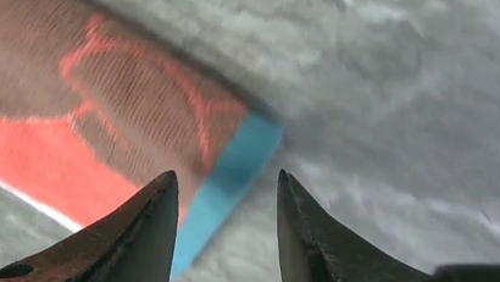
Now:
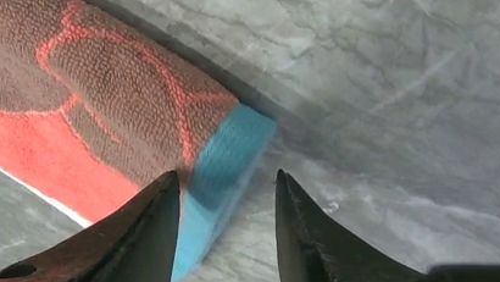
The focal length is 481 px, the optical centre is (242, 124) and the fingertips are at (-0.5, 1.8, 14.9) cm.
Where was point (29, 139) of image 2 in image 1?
[27, 145]
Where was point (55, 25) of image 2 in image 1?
[80, 38]
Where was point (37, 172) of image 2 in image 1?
[29, 178]
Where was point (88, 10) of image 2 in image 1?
[110, 24]
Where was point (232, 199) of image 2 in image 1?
[234, 202]
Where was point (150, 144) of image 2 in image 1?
[166, 151]
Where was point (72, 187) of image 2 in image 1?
[66, 192]
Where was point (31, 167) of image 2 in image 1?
[23, 173]
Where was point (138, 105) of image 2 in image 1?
[159, 115]
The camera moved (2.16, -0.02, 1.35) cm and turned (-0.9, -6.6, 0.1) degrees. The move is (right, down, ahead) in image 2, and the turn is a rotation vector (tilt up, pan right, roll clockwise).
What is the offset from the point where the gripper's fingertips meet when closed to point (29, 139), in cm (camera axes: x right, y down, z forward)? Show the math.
In image 1: (27, 145)
Lens distortion: small
With the camera's turn undone = (27, 145) rotated by (0.9, 6.6, -0.1) degrees = (91, 137)
Parallax in x = 91 − 29 = 62 px
Pixels from centre = 91 − 242 = -151 px
Depth = (focal length × move right − pixels from centre × move ahead) ÷ parallax = (481 × 2.16 − (-151) × 1.35) ÷ 62 = (1038.96 − (-203.85)) ÷ 62 = 1242.81 ÷ 62 = 20.0 cm
Right of the camera = (x − centre x) × depth ÷ focal length = (29 − 242) × 20.0 ÷ 481 = -8.9 cm
Down from the camera = (y − centre y) × depth ÷ focal length = (139 − 124) × 20.0 ÷ 481 = 0.6 cm
From the fingertips = (right, down, depth) − fingertips = (-8.9, 0.6, 20.0) − (-0.5, 1.8, 14.9) = (-8.4, -1.2, 5.1) cm
Between the fingers? no
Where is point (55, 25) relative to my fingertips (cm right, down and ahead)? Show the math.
In image 1: (80, 38)
Lens distortion: small
With the camera's turn undone = (80, 38) rotated by (0.9, 6.6, -0.1) degrees = (139, 33)
Parallax in x = 139 − 55 = 84 px
Pixels from centre = 139 − 242 = -103 px
Depth = (focal length × move right − pixels from centre × move ahead) ÷ parallax = (481 × 2.16 − (-103) × 1.35) ÷ 84 = (1038.96 − (-139.05)) ÷ 84 = 1178.01 ÷ 84 = 14.0 cm
Right of the camera = (x − centre x) × depth ÷ focal length = (55 − 242) × 14.0 ÷ 481 = -5.4 cm
Down from the camera = (y − centre y) × depth ÷ focal length = (25 − 124) × 14.0 ÷ 481 = -2.9 cm
From the fingertips = (right, down, depth) − fingertips = (-5.4, -2.9, 14.0) − (-0.5, 1.8, 14.9) = (-4.9, -4.7, -0.9) cm
Between the fingers? no
